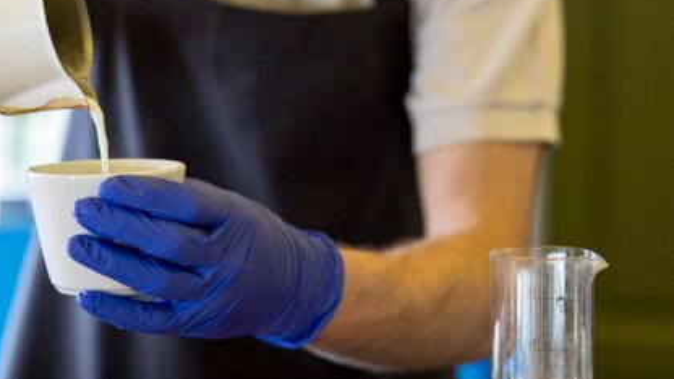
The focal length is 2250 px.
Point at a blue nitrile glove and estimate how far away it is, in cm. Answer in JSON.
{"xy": [204, 263], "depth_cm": 135.8}
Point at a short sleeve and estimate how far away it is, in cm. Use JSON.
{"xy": [498, 17], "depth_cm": 170.6}
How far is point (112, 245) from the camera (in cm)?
132.4
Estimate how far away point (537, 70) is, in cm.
170.9
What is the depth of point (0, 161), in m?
2.576
